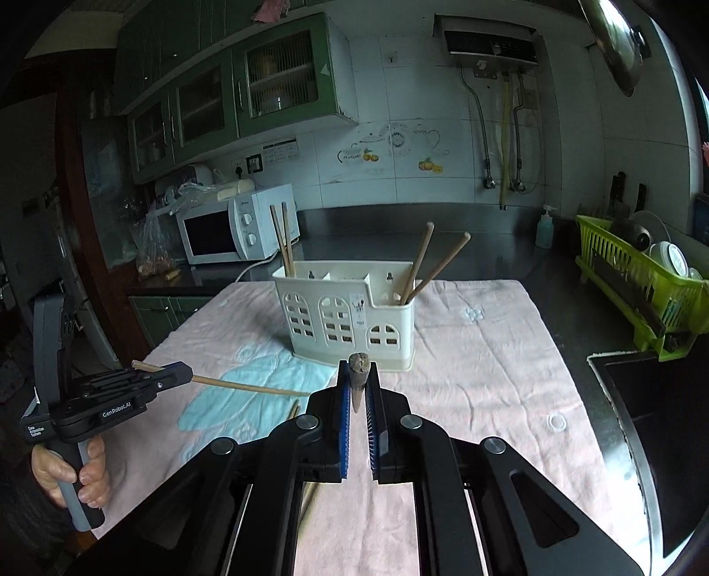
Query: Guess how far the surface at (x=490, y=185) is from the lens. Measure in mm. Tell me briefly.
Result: The range from the camera to the surface at (x=490, y=185) is 908mm.
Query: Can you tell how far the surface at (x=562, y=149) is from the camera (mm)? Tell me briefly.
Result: The camera is separated from the surface at (x=562, y=149) by 655mm.
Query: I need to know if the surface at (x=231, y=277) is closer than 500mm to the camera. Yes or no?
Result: no
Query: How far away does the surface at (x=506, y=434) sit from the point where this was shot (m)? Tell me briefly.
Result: Along the camera's viewing axis, the surface at (x=506, y=434) is 0.254m out.
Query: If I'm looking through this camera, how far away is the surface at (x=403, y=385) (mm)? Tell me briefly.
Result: The surface at (x=403, y=385) lies at roughly 351mm from the camera.
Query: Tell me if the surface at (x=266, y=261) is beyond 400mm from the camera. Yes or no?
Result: yes
